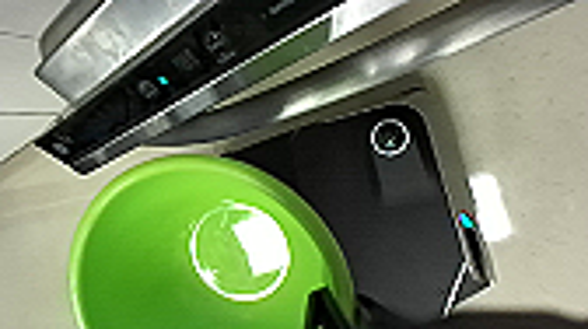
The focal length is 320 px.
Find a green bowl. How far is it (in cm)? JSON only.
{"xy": [208, 253], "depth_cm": 19.2}
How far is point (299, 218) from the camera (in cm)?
15.8
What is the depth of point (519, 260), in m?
0.656
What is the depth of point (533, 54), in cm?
60.7
